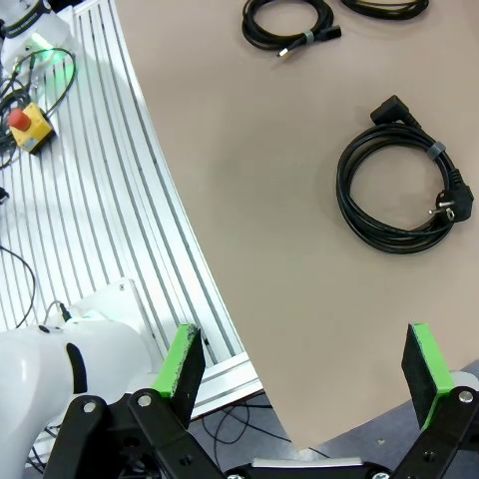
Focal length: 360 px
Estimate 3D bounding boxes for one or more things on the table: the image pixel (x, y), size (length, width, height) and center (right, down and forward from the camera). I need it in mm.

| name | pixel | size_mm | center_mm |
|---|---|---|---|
| coiled black power cable | [394, 124] | [158, 144, 40] | [167, -64, 359] |

